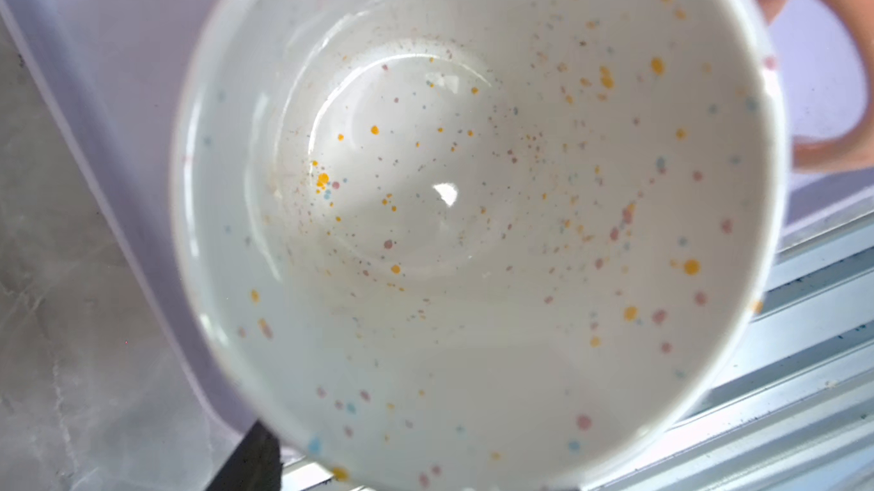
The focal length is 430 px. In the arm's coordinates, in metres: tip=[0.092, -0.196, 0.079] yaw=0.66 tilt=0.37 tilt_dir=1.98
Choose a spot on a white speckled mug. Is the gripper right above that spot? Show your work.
White speckled mug: at (403, 203)
Going straight down, the gripper lands at: (375, 315)
Offset right in the picture ~ 0.008 m
Offset up in the picture ~ 0.042 m
Picture right, in the arm's axes = (cos(yaw), sin(yaw)) = (cos(0.66), sin(0.66)) = (0.790, 0.613)
Picture up, in the arm's axes = (-sin(yaw), cos(yaw)) = (-0.613, 0.790)
Move = offset right * picture right + offset up * picture up = 0.008 * (0.790, 0.613) + 0.042 * (-0.613, 0.790) = (-0.019, 0.038) m
Target = tip + move = (0.092, -0.196) + (-0.019, 0.038) = (0.073, -0.158) m
Distance to move = sqrt((-0.019)**2 + 0.038**2) = 0.042 m
Lined up (within 0.02 m)? 0.042 >= 0.02, so no
